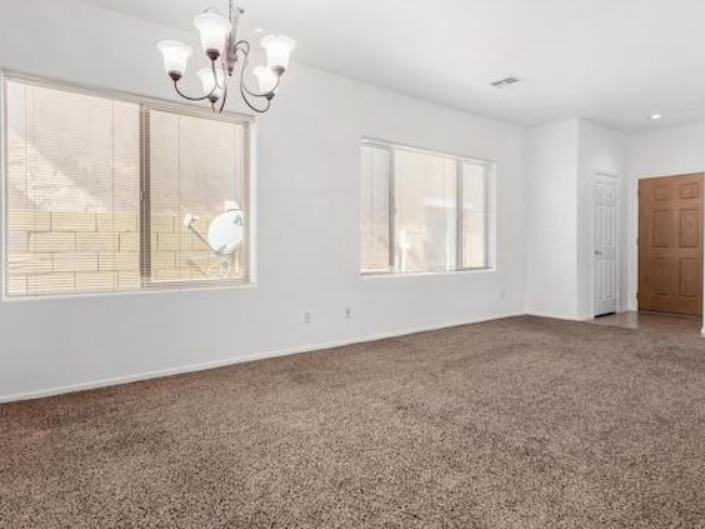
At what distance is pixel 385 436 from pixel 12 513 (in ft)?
5.60

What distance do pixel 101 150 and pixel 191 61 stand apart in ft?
3.47

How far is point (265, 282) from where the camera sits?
4.22 m

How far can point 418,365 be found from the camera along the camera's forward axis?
406 cm

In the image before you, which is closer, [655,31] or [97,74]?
[97,74]

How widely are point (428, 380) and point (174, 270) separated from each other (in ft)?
7.40

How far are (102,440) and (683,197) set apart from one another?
26.3ft

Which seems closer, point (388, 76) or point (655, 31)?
point (655, 31)

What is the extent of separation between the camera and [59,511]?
1713 millimetres

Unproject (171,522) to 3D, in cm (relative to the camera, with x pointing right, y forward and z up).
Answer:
(-68, 168, -97)

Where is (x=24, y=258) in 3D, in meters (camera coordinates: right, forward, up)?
(-2.31, 3.07, 0.04)

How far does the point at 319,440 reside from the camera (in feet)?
8.06

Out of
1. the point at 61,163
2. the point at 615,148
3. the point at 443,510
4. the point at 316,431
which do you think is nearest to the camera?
the point at 443,510

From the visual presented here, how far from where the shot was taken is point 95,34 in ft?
10.8

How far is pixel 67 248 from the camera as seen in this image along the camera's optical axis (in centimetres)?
324

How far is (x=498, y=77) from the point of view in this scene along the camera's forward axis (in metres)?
4.95

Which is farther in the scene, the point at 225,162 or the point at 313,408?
the point at 225,162

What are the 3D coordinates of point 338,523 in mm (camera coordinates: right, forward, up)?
(-57, 1714, -962)

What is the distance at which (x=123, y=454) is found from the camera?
2.23 meters

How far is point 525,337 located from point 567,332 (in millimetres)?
660

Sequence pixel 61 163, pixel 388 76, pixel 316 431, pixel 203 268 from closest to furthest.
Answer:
pixel 316 431 < pixel 61 163 < pixel 203 268 < pixel 388 76

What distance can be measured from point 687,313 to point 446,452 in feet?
21.5

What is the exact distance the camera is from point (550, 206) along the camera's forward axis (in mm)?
6846
